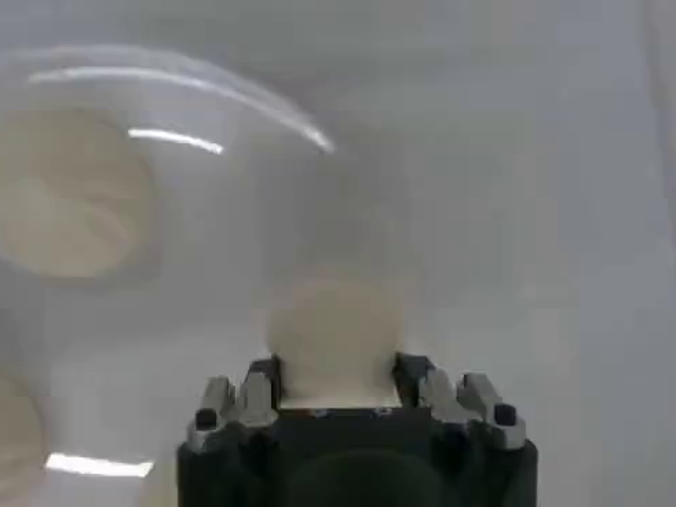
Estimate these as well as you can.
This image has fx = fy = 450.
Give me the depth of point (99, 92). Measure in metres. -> 0.214
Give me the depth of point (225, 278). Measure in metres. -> 0.242
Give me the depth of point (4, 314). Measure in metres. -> 0.211
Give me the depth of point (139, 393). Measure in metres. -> 0.230
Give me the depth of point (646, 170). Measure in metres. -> 0.327
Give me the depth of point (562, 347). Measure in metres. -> 0.303
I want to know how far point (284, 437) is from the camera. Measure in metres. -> 0.118
